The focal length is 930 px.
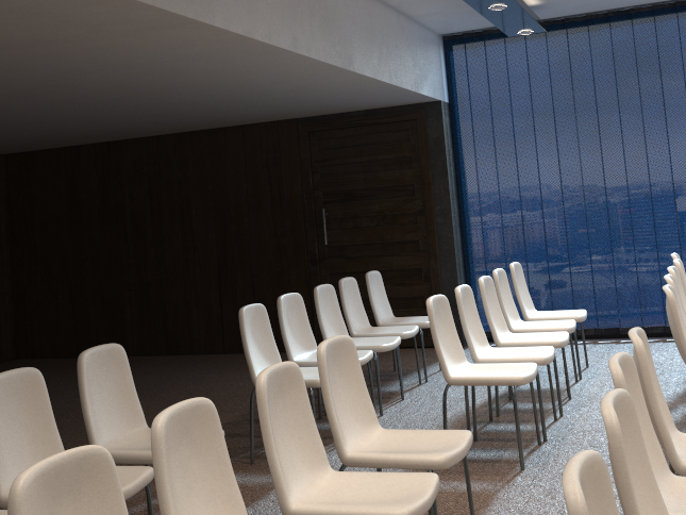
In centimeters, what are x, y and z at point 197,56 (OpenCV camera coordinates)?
(-91, -125, 570)

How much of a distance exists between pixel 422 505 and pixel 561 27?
6.89 m

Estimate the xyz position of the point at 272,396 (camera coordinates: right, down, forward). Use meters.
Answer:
(-0.25, 0.48, 3.37)

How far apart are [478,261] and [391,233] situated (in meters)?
0.91

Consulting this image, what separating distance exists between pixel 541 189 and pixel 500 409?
3.26 m

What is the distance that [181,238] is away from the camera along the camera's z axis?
34.1 ft

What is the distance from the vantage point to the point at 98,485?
241 cm

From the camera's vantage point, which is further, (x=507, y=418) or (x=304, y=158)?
(x=304, y=158)

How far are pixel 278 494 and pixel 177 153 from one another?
7599 millimetres

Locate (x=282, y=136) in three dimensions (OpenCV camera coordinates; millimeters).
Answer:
(-649, -1290, 9887)

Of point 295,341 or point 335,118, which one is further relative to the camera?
point 335,118

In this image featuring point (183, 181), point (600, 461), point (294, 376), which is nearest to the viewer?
point (600, 461)

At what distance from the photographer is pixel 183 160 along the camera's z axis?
33.9 ft

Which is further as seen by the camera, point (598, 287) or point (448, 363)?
point (598, 287)

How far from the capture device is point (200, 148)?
10247 millimetres

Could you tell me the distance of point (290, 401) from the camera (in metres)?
3.49

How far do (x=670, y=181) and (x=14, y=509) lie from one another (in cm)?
779

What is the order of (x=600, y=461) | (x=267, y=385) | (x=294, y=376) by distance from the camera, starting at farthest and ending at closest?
(x=294, y=376) > (x=267, y=385) > (x=600, y=461)

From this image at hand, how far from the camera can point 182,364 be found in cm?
982

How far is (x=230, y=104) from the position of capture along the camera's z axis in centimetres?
823

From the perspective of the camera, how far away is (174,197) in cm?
1040

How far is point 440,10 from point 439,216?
216 cm

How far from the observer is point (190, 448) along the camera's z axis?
288cm
